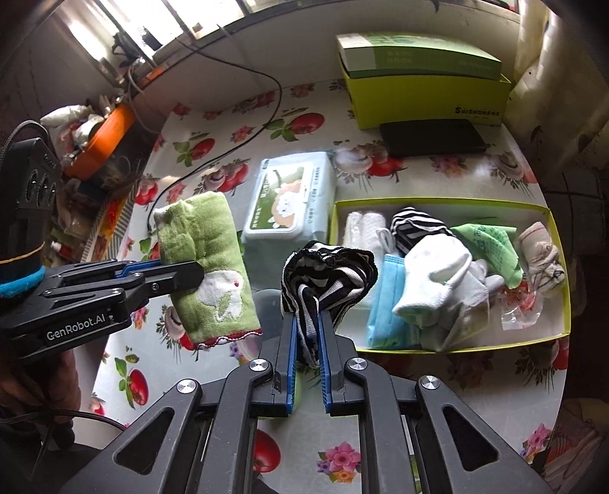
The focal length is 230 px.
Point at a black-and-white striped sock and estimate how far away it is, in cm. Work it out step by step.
Position in the image: (327, 272)
Edge pixels: (282, 273), (345, 314)
Apparent size = √((345 - 282)² + (314 - 273)²) = 75 px
True size ≈ 4.2 cm
Depth = focal length · true size / apparent size = 230 · 4.2 / 75 = 12.9 cm
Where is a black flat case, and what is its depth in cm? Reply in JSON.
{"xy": [434, 137], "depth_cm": 27.3}
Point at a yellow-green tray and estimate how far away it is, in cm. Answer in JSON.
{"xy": [449, 203], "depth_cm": 21.5}
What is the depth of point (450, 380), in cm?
17.8
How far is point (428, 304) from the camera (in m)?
0.146
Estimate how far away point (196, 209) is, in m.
0.147
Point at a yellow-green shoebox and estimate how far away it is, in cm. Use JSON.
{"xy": [426, 91], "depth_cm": 24.1}
